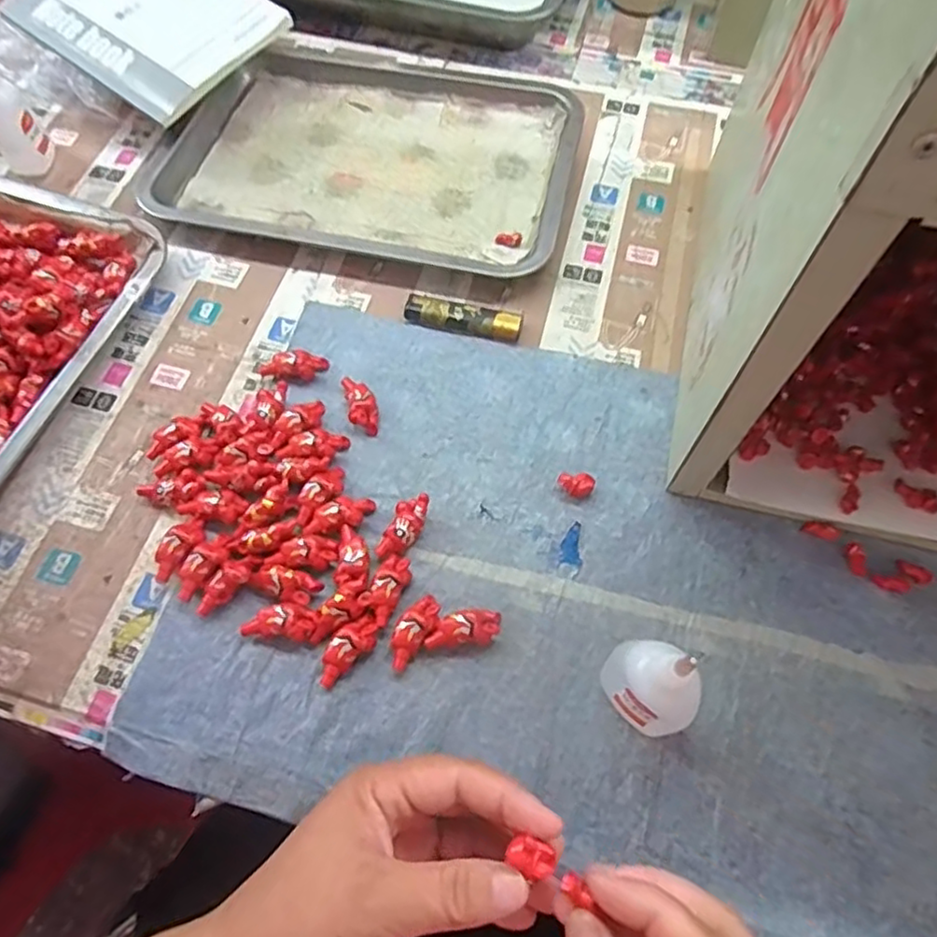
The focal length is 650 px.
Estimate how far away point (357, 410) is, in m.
0.407
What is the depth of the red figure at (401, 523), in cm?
37.6
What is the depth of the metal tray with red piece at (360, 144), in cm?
52.1
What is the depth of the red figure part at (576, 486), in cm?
38.8
